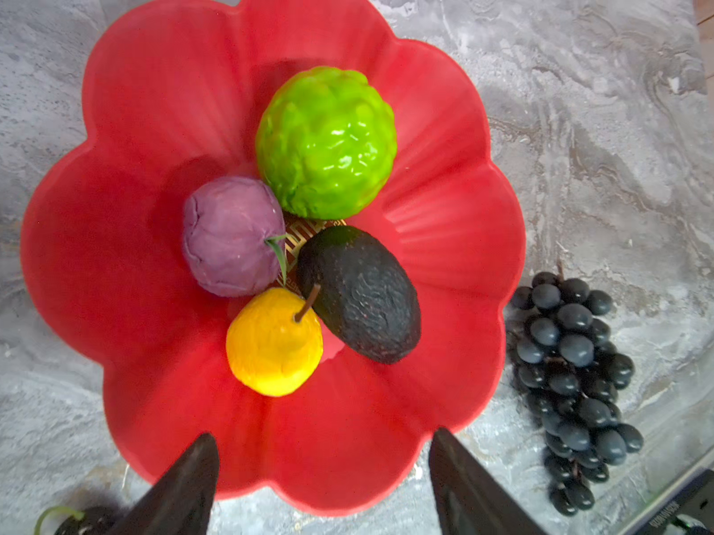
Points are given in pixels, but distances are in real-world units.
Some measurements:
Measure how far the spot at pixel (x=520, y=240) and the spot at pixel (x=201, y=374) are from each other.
They're about 20.7 cm apart.
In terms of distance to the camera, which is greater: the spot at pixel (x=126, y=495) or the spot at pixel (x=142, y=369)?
The spot at pixel (x=126, y=495) is the more distant one.
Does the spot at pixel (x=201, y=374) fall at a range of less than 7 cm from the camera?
No
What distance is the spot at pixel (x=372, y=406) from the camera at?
The depth is 18.7 cm.
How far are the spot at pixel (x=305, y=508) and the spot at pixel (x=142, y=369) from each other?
Roughly 9.9 cm in a straight line.
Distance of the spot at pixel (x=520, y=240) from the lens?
About 20.7 cm.
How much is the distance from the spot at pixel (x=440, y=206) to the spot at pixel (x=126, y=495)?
About 25.2 cm.
